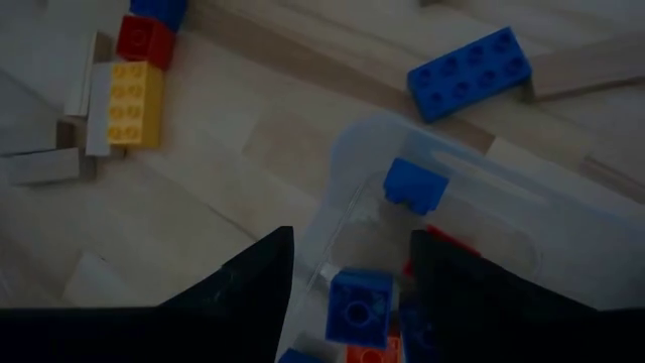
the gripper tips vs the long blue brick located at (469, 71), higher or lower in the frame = lower
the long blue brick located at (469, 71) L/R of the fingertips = right
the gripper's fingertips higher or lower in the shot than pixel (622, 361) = higher
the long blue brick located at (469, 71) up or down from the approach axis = up
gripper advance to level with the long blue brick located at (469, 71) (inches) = 4
